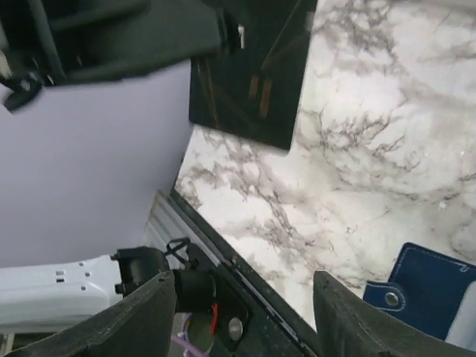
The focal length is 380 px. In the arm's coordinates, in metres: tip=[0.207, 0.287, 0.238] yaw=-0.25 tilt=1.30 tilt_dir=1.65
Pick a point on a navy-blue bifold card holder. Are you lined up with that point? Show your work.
Navy-blue bifold card holder: pixel (423, 292)
Spot straight below the gripper: (466, 302)
Error right in the image ≈ -0.023 m
Error up in the image ≈ 0.009 m
Image right, in the arm's axes = (cos(yaw), sin(yaw)) = (cos(-0.25), sin(-0.25)) = (0.969, -0.247)
Image up, in the arm's axes = (-sin(yaw), cos(yaw)) = (0.247, 0.969)
Move = error right × image right + error up × image up = -0.023 × (0.969, -0.247) + 0.009 × (0.247, 0.969) = (-0.020, 0.014) m
Target = tip + move = (0.207, 0.287) + (-0.020, 0.014) = (0.187, 0.301) m
Length of the move = √((-0.020)² + 0.014²) = 0.024 m
Lined up (within 0.02 m)? 0.024 ≥ 0.02, so no
